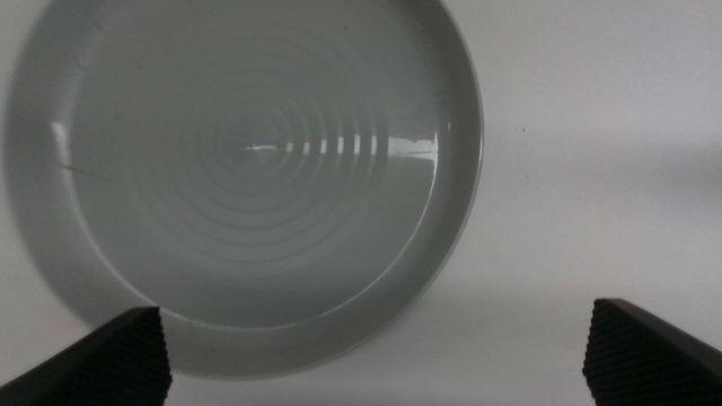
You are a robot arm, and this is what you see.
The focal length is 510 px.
Prompt: What lateral offset separates the grey bowl @ (244,179) from the gripper's fingertips?
Response: 5.5 centimetres to the left

Prompt: How far to go forward till I'm level with the grey bowl @ (244,179)?
Response: 9.9 centimetres

